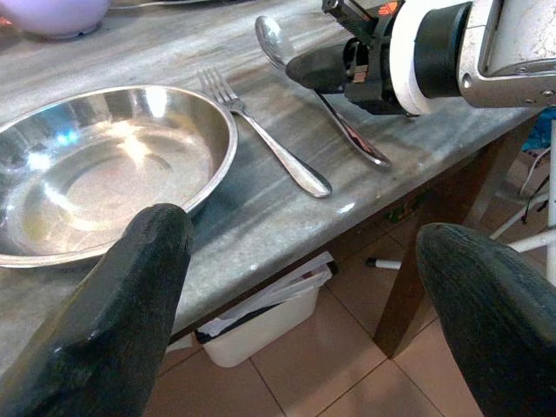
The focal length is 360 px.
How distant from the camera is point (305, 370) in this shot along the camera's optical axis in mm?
810

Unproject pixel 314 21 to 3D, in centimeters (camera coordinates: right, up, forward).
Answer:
(4.1, 22.5, 42.2)

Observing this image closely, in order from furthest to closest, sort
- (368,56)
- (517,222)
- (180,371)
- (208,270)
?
(517,222)
(180,371)
(368,56)
(208,270)

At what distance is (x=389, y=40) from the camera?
0.637ft

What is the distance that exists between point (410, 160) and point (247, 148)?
0.371ft

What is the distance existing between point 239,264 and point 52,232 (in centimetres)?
11.6

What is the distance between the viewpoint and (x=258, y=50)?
371 millimetres

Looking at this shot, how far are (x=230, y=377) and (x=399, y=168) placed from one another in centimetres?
72.4

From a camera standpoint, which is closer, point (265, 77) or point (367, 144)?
point (367, 144)

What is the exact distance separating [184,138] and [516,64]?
0.645ft

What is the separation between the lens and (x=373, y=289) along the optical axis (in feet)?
3.023

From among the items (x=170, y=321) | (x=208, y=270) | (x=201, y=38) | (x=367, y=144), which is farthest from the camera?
(x=201, y=38)

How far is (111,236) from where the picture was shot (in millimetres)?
207

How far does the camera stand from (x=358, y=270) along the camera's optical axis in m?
0.953

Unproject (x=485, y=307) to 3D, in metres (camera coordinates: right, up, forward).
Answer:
(0.041, -0.020, 0.070)

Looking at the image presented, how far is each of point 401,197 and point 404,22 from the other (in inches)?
4.18

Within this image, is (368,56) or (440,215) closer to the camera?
(368,56)

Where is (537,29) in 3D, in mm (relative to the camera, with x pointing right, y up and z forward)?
(109, 77, 149)

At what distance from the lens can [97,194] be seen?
0.758 ft

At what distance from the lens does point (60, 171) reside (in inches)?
9.42

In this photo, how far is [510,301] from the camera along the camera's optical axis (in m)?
0.065

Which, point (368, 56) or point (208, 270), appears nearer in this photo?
point (208, 270)

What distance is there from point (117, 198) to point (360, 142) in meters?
0.166
